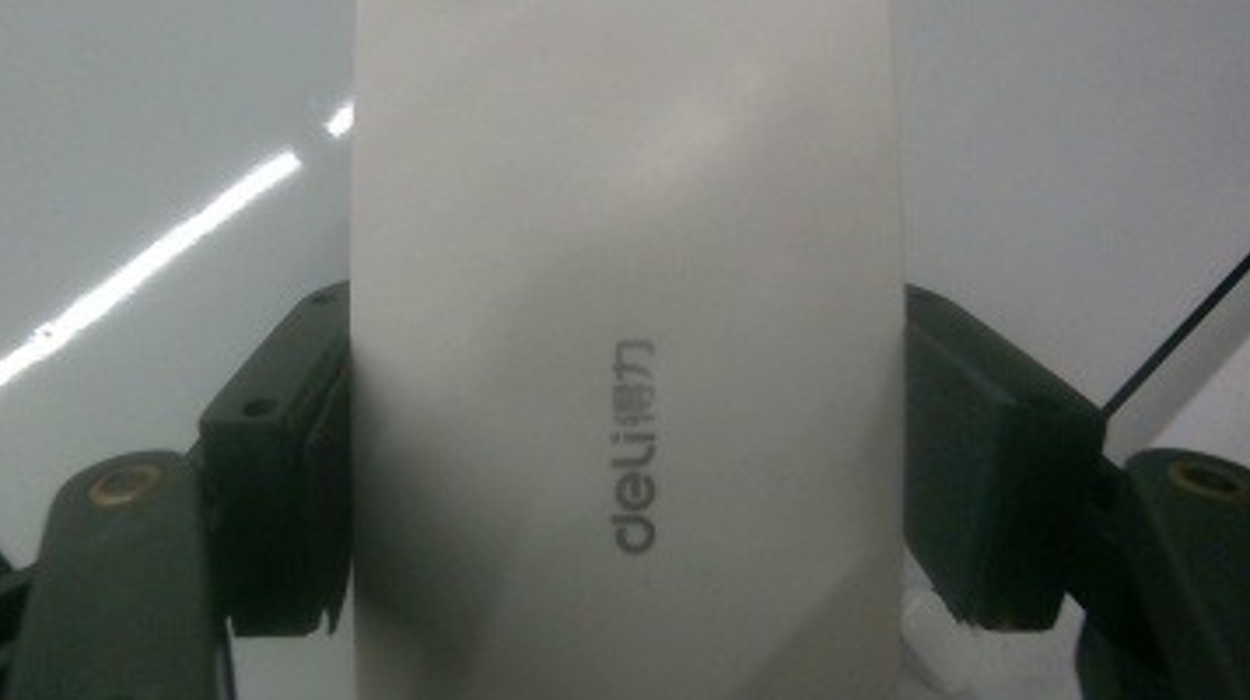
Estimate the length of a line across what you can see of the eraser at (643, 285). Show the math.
Physical size ≈ 6.2 cm
Edge pixels: (351, 285), (901, 285)
Size in pixels = 901 − 351 = 550 px
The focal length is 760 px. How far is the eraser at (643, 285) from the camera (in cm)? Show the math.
Distance = focal length × physical size / size in pixels = 760 × 6.2 / 550 = 8.6 cm
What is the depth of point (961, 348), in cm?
7.8
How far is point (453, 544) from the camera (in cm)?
8.3
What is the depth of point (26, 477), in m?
0.132
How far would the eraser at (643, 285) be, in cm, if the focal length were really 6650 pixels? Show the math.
Distance = focal length × physical size / size in pixels = 6650 × 6.2 / 550 = 75.0 cm
